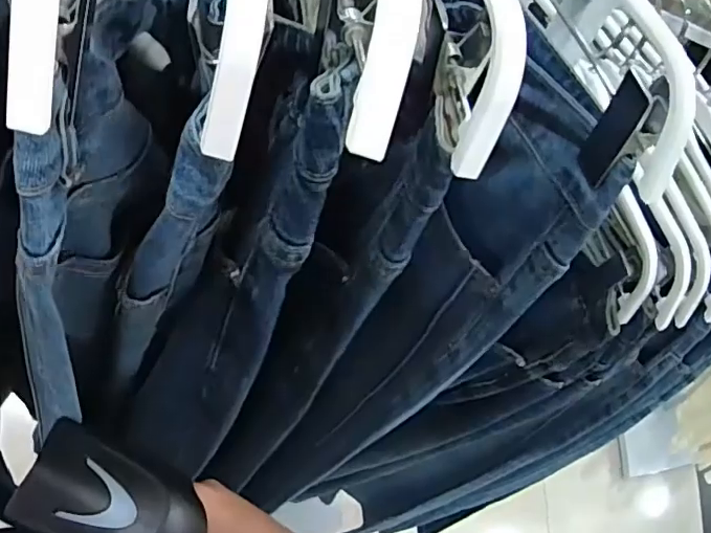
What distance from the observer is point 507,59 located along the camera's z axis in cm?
22.4

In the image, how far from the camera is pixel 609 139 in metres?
0.285

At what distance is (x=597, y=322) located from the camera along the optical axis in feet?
1.565

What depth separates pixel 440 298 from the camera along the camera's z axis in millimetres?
423

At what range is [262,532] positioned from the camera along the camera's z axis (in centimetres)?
34.3

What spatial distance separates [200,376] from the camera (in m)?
0.366

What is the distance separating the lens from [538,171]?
1.072ft

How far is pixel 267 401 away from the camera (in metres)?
0.450
